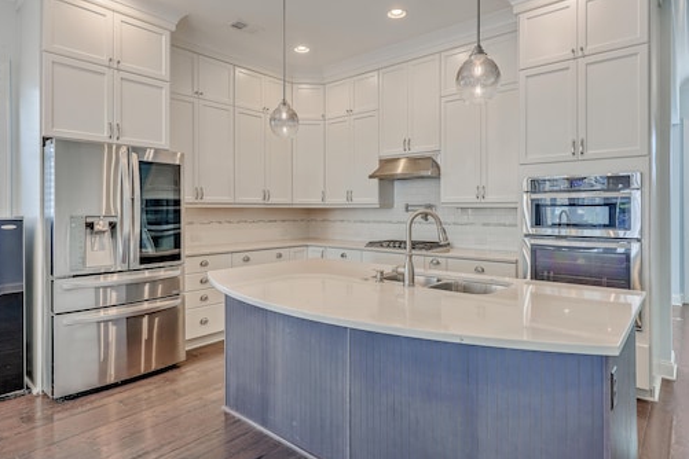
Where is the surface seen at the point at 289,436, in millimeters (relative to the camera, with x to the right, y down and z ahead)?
(-288, 1080, 2247)

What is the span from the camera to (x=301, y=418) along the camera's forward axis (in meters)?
2.15

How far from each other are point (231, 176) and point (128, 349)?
193 centimetres

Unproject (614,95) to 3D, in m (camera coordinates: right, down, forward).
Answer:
(1.79, -0.89, 2.78)

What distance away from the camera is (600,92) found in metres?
2.83

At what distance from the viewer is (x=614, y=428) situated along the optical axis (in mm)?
1366

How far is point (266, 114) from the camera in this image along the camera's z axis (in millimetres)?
4649

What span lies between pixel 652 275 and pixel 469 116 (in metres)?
1.92

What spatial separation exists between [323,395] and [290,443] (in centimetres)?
46

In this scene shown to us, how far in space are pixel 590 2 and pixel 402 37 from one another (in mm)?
1703

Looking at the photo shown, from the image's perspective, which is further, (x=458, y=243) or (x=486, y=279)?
(x=458, y=243)

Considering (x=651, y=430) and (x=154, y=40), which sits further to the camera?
(x=154, y=40)

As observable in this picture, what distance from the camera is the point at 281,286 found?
2.13 m

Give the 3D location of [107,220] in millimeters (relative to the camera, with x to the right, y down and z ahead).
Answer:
(-1678, -67, 2985)

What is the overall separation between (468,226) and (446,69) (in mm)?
1534

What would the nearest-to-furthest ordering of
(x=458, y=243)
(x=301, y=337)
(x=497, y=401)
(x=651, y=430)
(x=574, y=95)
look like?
(x=497, y=401) < (x=301, y=337) < (x=651, y=430) < (x=574, y=95) < (x=458, y=243)

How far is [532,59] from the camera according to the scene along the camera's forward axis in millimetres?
3105

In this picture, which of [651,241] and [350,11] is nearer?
[651,241]

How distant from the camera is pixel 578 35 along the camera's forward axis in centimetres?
290

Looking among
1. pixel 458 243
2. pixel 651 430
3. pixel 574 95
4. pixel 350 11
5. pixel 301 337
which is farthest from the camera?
pixel 458 243

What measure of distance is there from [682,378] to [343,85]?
4.09 metres

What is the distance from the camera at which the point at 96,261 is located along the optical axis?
2974 millimetres

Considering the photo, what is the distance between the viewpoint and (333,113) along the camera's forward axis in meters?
4.90
